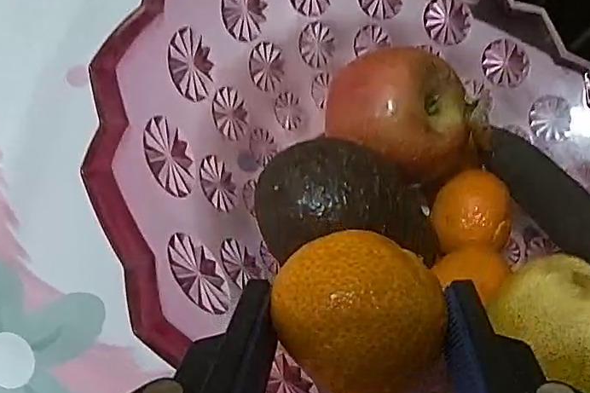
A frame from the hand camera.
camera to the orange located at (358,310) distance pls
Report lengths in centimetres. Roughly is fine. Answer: ~10cm
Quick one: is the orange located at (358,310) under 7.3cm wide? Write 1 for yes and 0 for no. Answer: 1
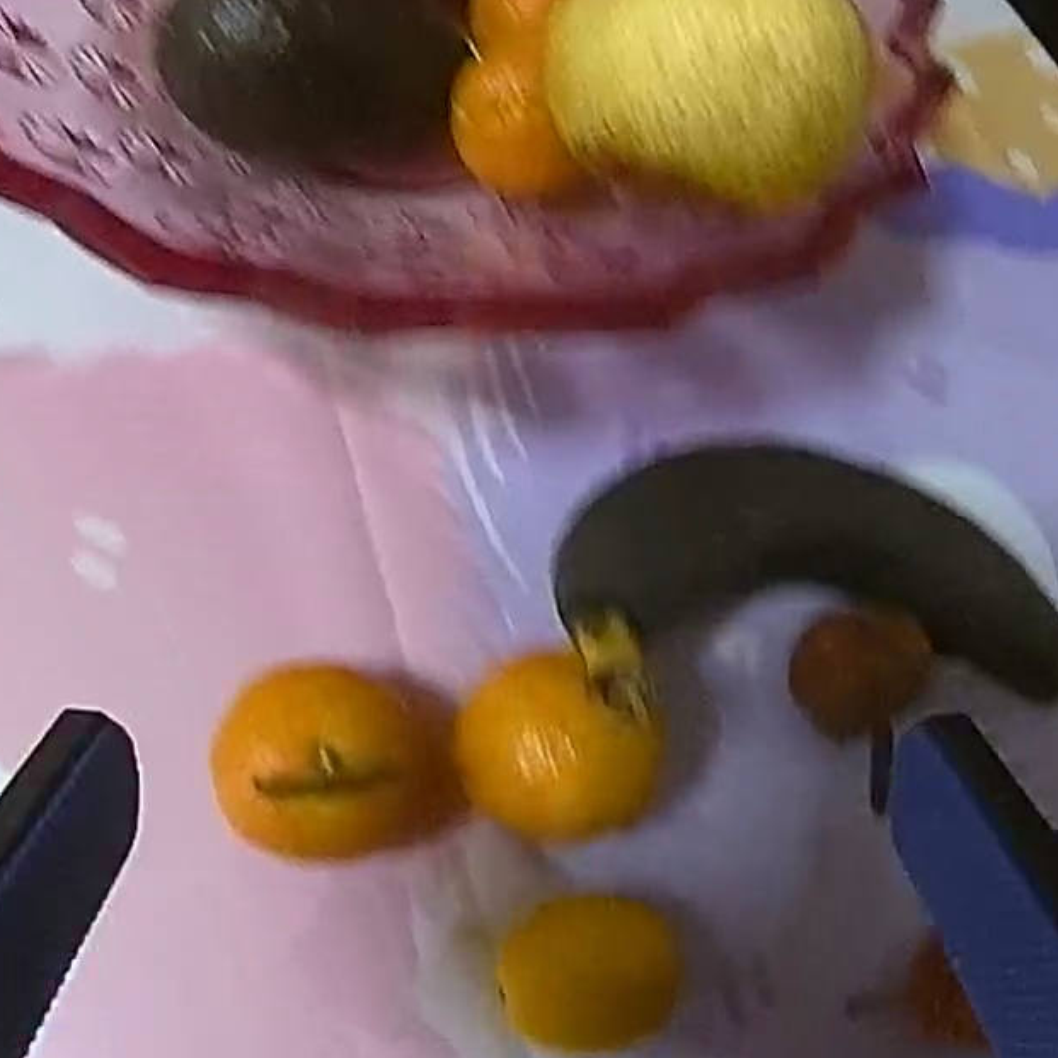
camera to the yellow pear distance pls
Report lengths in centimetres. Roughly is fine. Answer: ~19cm
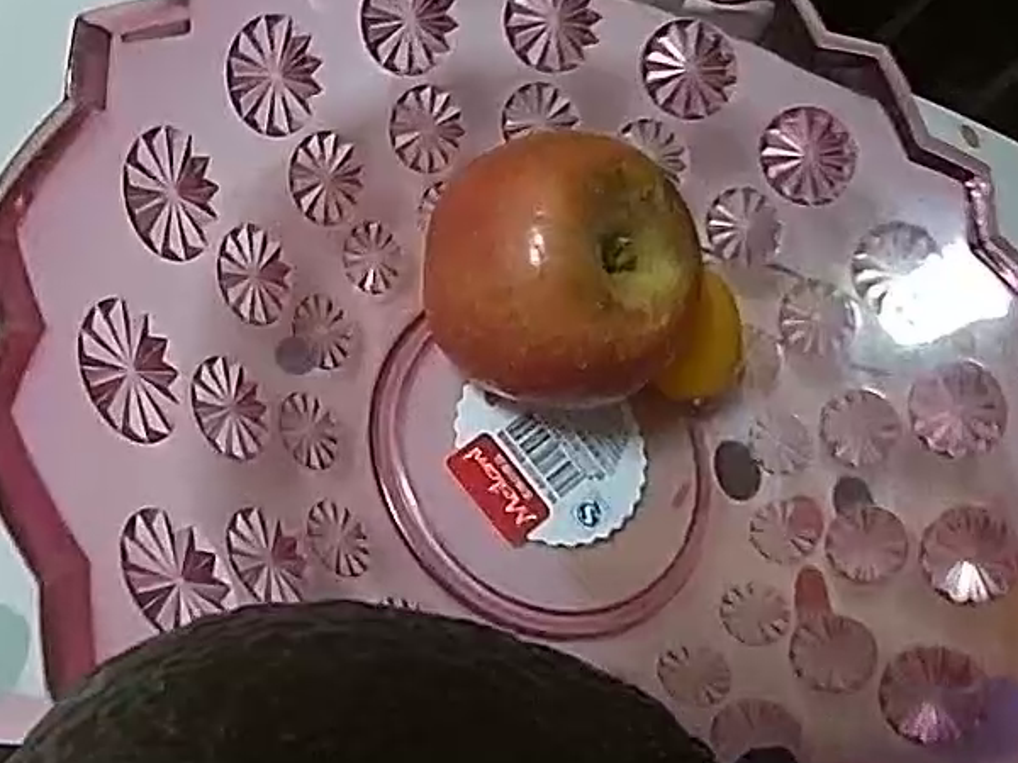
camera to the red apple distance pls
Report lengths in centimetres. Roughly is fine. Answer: ~22cm
